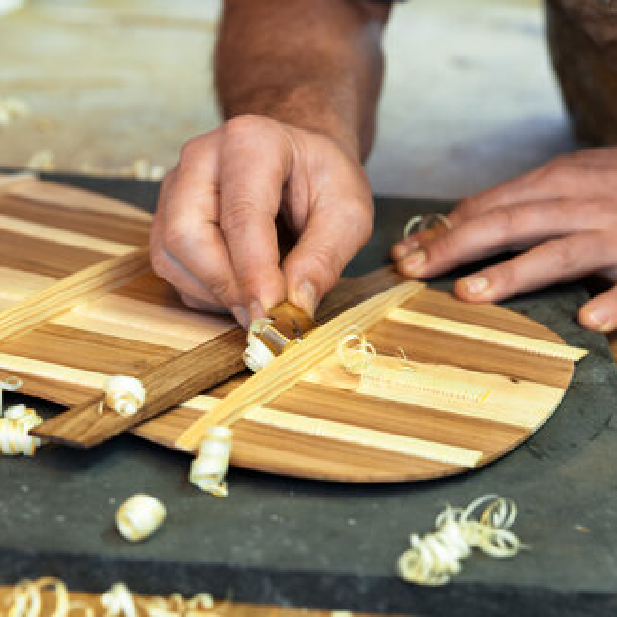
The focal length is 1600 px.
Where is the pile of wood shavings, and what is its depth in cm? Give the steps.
Position in the image: (459, 540)
Edges: (399, 574), (516, 510)
Size in pixels = √((516 − 399)² + (574 − 510)²) = 133 px
True size ≈ 5.2 cm
Distance = focal length × true size / size in pixels = 1600 × 5.2 / 133 = 62.6 cm
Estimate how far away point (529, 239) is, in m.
0.876
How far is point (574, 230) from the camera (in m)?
0.869
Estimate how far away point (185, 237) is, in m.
0.770
